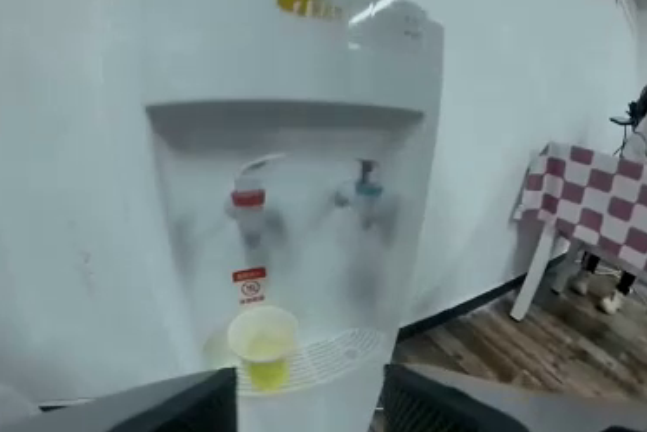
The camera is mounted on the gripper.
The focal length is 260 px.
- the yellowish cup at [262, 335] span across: 7 centimetres
